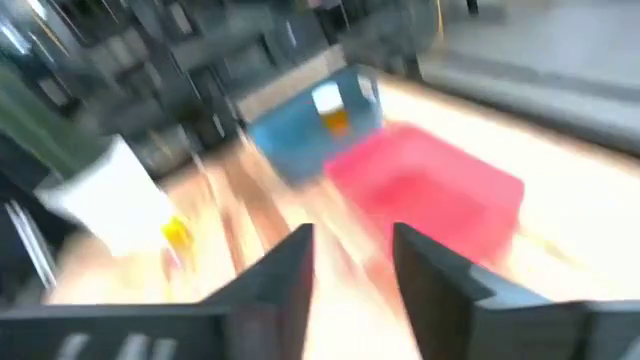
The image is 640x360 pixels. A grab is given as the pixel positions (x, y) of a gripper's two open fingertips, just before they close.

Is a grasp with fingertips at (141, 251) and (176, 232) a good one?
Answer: No

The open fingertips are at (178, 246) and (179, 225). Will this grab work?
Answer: Yes

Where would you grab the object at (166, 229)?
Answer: [[152, 249], [201, 222]]

